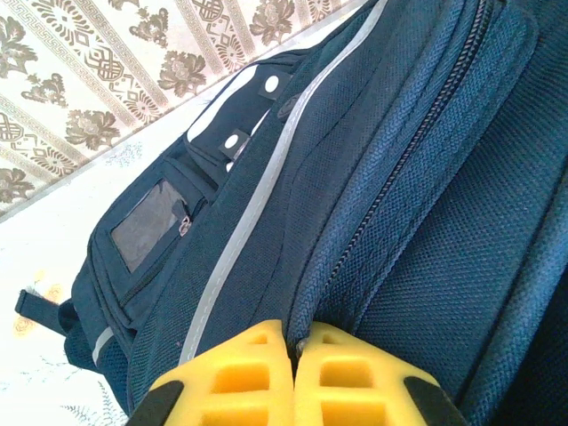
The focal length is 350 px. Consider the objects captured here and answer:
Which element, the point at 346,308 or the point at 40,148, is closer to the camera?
the point at 346,308

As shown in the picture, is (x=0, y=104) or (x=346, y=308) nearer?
(x=346, y=308)

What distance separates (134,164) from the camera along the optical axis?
444 millimetres

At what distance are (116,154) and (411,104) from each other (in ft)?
1.501

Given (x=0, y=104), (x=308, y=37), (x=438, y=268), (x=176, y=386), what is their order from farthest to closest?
(x=308, y=37), (x=0, y=104), (x=438, y=268), (x=176, y=386)

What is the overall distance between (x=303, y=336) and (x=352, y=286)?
0.062ft

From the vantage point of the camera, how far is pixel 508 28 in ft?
0.281

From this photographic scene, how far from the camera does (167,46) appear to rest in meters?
0.423

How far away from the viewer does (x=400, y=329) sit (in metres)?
0.083

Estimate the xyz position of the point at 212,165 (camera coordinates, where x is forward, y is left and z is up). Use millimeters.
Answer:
(337, 69, 46)

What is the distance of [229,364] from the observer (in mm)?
71

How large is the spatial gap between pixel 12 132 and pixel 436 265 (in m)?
0.500

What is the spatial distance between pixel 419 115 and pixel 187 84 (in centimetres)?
44.9

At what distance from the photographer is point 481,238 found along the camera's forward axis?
8.0 cm

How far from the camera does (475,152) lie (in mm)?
88

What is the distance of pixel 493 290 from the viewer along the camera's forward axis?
0.075 m

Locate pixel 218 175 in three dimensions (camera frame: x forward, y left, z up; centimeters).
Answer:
(32.9, 6.2, 3.5)

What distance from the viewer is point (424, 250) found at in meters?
0.086

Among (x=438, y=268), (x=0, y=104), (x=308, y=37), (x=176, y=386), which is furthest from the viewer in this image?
(x=308, y=37)

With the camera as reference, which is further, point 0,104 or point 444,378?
point 0,104

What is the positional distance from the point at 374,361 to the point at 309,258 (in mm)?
28

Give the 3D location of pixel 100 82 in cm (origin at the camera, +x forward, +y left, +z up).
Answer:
(41.6, 22.2, 15.8)

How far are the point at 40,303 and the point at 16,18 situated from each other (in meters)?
0.293
